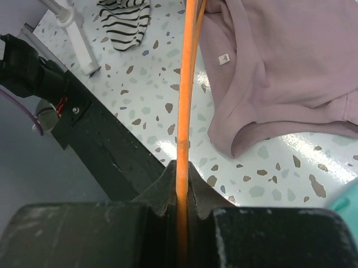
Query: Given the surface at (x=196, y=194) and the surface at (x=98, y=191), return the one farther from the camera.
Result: surface at (x=98, y=191)
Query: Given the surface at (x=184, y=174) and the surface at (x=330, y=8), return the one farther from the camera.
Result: surface at (x=330, y=8)
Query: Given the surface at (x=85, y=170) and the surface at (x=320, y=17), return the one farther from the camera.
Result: surface at (x=85, y=170)
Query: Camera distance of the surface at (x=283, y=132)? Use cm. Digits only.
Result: 30.4
